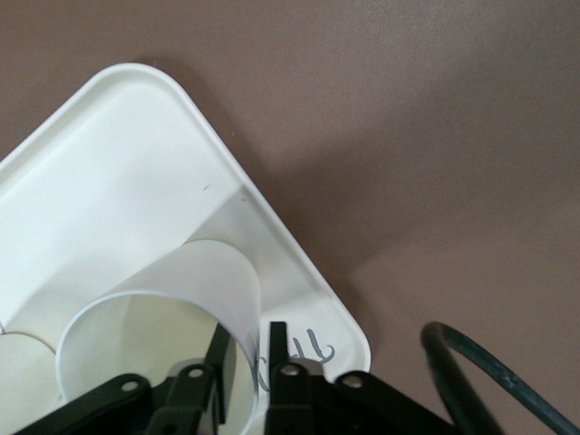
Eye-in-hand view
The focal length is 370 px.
Operator: Please say distance from gripper finger tip until the tray at x=126, y=176.
[A] 10mm
[B] 111mm
[C] 23mm
[D] 51mm
Robot: B
Operator: fingertips to the white cup at x=154, y=324, forward component along the gripper's pointing direction only?
[A] 185mm
[B] 40mm
[C] 86mm
Robot: B
Operator: Would the tool's pointing direction hit within 30mm of the white cup at x=154, y=324?
[A] No
[B] Yes
Robot: A
